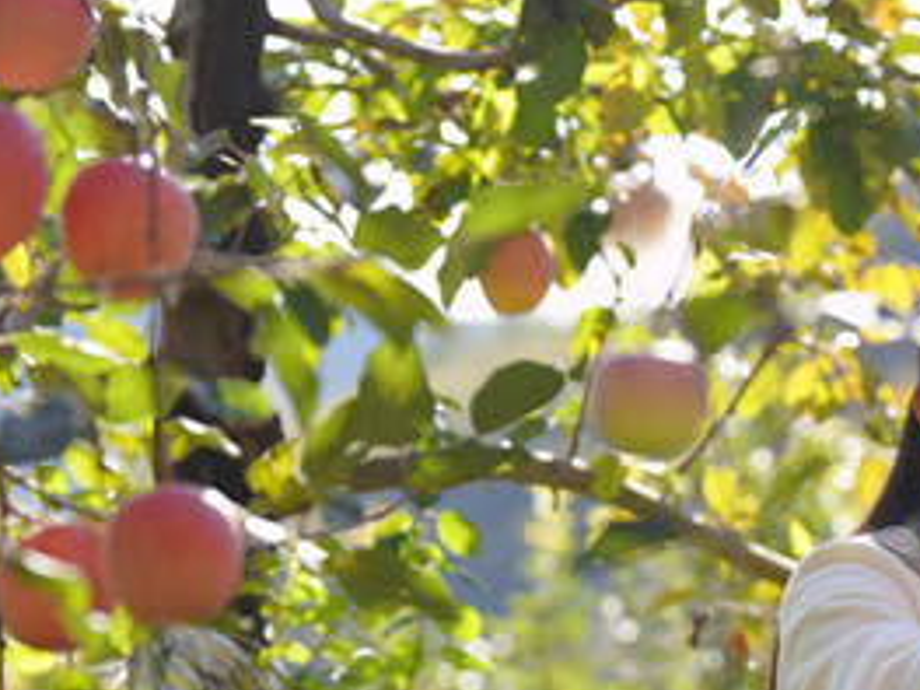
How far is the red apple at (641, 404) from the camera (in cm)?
456.6
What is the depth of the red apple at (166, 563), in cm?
400.9
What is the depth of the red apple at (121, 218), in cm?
408.0
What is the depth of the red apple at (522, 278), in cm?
486.0
